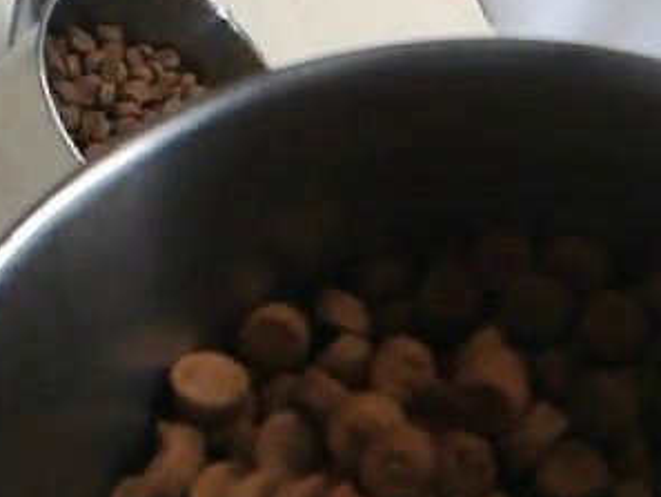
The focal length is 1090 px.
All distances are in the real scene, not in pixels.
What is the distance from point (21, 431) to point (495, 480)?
0.04 metres

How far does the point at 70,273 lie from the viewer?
10.2 centimetres

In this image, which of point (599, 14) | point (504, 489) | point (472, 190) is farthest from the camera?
point (599, 14)

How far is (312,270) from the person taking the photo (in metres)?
0.13

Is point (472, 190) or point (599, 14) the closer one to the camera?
point (472, 190)

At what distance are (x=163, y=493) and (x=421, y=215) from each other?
0.137ft

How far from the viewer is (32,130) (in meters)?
0.30

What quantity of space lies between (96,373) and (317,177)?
1.20 inches

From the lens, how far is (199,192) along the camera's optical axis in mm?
112

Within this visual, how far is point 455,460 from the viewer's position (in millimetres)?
98

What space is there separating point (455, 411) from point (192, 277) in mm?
31

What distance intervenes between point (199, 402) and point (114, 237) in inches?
0.80

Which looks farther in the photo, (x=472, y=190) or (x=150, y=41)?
(x=150, y=41)

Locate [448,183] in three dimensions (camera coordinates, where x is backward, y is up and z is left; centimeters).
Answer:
(-12.4, 0.7, -1.3)

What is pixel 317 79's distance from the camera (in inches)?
4.40

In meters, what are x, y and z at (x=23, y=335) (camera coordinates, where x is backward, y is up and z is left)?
(-0.098, -0.007, 0.026)

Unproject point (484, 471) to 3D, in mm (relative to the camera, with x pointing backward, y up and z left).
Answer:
(-98, -20, -14)

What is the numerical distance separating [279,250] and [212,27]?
0.24 m

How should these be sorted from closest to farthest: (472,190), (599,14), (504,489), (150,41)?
1. (504,489)
2. (472,190)
3. (150,41)
4. (599,14)

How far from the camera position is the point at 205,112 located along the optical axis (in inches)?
4.28

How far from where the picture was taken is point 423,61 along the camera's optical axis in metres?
0.11

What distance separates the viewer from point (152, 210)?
0.11 metres
